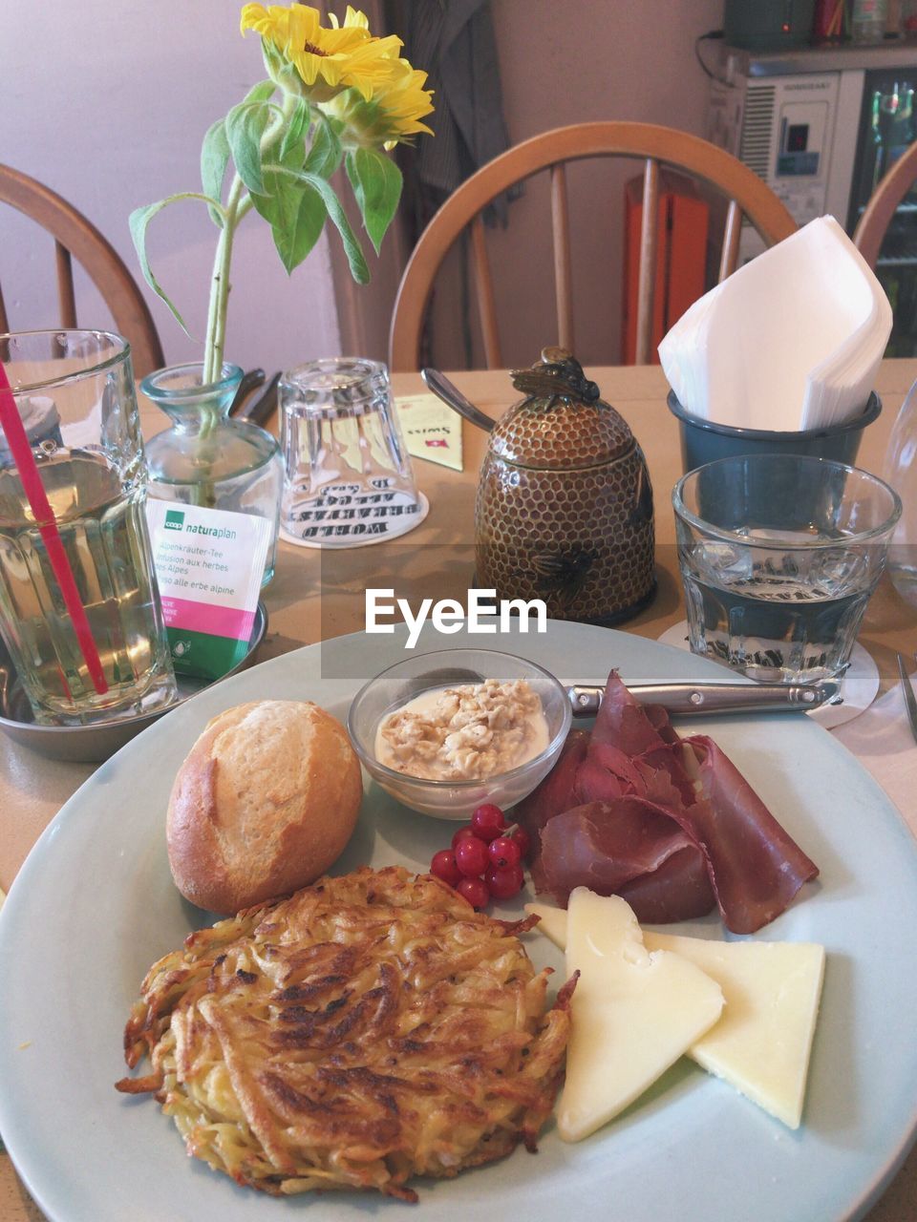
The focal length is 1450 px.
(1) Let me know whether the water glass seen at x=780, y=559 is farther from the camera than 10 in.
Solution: yes
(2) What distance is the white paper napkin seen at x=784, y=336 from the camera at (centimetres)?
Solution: 60.1
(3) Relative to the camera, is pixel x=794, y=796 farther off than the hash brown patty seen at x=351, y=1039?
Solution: yes
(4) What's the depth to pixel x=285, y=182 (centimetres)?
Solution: 54.8
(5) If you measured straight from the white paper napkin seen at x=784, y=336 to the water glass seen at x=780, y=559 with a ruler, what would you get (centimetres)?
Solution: 10.4
